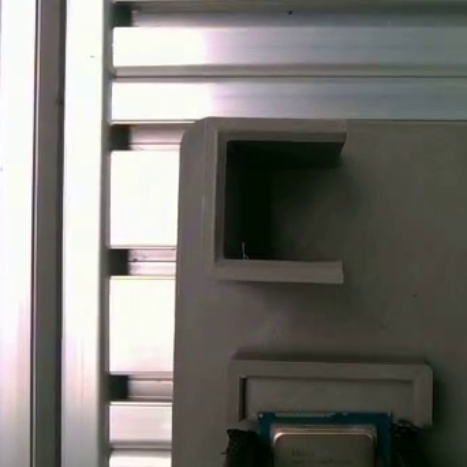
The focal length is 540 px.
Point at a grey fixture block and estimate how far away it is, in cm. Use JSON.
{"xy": [257, 157], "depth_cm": 14.9}
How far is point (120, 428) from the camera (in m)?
0.171
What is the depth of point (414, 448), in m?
0.140
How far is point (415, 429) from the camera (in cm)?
15.2
